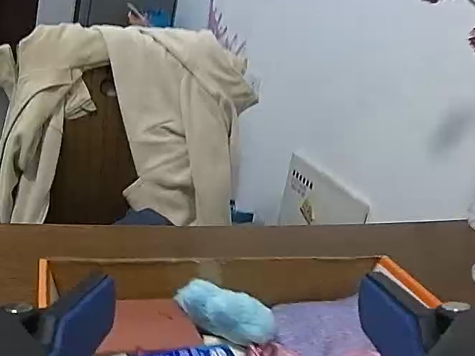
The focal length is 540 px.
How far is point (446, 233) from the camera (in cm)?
79.3
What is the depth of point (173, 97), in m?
1.135
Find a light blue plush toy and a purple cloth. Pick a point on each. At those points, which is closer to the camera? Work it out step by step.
Light blue plush toy: pixel (227, 314), depth ≈ 39.1 cm
Purple cloth: pixel (322, 334), depth ≈ 43.3 cm
Comparison: 39.1 < 43.3
Closer to the camera: light blue plush toy
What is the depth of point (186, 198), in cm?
113.7
